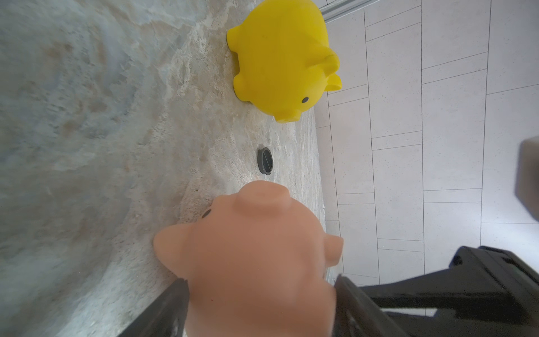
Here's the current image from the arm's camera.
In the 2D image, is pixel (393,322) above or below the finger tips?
below
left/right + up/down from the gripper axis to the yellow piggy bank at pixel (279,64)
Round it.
2 cm to the right; 10 cm up
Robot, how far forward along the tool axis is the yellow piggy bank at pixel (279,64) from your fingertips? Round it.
15 cm
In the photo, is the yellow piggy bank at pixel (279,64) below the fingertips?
no
